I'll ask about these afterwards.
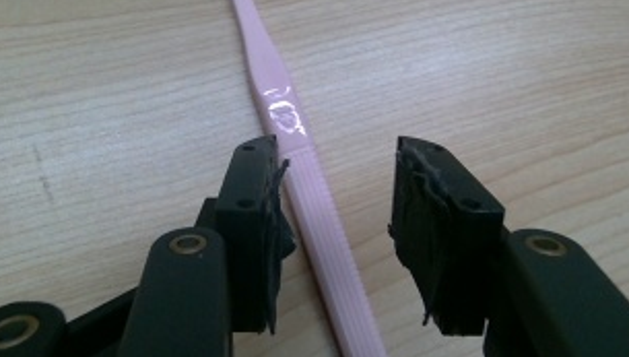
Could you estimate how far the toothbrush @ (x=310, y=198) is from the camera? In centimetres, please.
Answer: 13.9
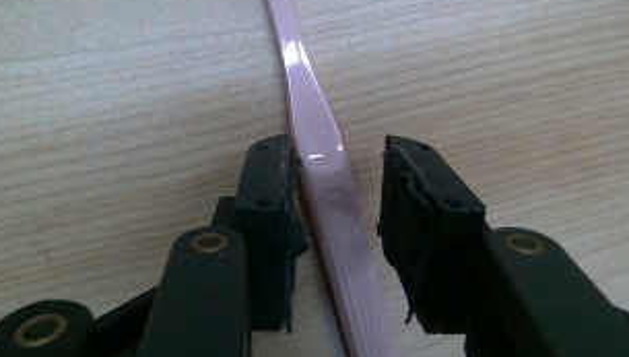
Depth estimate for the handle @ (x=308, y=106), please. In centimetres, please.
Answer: 11.3
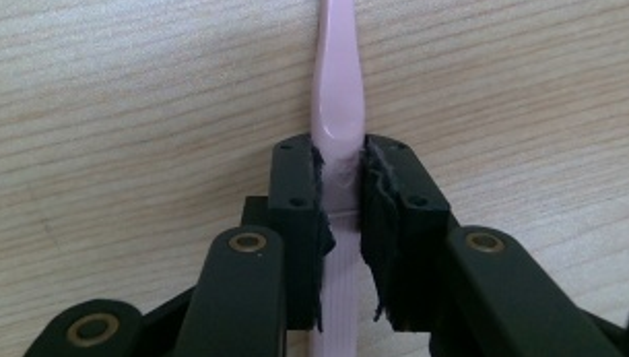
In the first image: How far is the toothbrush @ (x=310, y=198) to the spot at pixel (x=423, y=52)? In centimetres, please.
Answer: 6.4
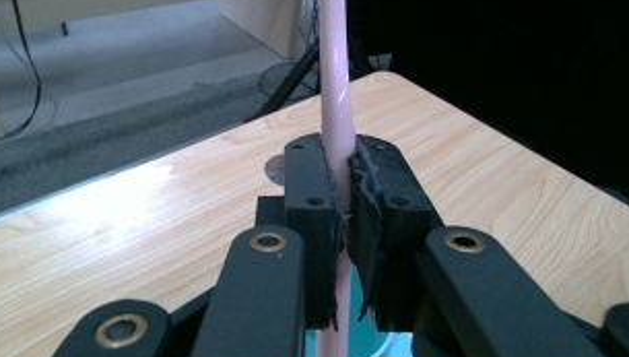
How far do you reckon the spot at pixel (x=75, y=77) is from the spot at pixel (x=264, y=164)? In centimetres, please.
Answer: 149.8
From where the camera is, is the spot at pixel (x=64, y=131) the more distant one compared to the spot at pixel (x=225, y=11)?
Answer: No.
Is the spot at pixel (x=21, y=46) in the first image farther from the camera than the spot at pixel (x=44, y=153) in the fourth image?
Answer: No.
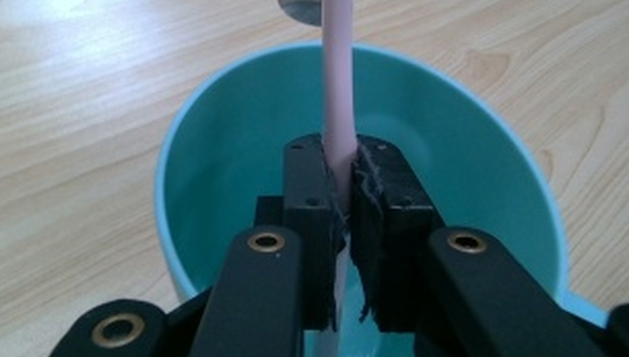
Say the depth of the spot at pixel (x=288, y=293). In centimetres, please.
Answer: 6.2
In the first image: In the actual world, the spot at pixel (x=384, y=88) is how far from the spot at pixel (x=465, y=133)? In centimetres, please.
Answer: 3.1
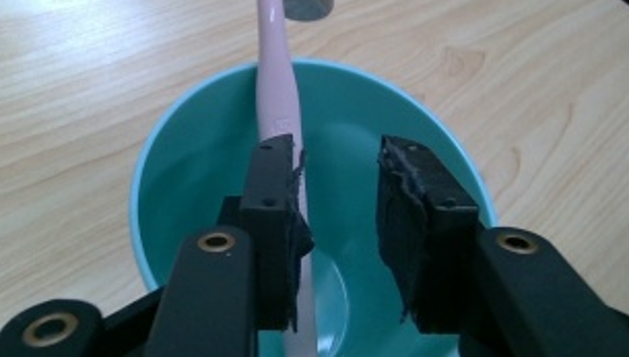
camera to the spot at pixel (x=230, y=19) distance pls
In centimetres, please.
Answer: 27.2
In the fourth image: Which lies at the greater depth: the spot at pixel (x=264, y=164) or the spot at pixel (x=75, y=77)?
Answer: spot at pixel (x=75, y=77)
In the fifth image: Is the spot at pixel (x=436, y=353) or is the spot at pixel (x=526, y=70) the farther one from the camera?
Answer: spot at pixel (x=526, y=70)
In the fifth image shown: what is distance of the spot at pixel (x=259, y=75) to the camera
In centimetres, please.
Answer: 11.4
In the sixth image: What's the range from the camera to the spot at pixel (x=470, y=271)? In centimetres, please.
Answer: 7.7
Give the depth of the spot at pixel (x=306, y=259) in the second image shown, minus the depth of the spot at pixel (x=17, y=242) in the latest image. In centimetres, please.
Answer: -6.0
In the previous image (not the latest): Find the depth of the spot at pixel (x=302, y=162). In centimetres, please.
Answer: 9.2
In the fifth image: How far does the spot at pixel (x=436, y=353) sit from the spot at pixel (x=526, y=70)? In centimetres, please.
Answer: 27.1
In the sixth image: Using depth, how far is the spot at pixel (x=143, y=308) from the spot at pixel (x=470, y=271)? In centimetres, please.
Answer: 5.4
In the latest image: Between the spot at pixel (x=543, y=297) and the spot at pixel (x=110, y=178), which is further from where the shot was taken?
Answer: spot at pixel (x=110, y=178)
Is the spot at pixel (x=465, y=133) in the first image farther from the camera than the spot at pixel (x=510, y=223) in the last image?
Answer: No.
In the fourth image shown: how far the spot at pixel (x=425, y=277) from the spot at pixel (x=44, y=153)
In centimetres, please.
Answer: 148.6
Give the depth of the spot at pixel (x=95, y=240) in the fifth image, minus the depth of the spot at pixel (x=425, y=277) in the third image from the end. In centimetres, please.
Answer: 10.4
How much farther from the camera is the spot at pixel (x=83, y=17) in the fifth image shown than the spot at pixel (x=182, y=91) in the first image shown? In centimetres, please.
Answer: 11.1
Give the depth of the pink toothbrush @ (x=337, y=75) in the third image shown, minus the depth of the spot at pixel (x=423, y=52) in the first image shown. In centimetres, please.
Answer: -5.2
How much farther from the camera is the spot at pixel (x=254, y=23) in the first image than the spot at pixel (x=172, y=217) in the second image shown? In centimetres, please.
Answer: 2.9
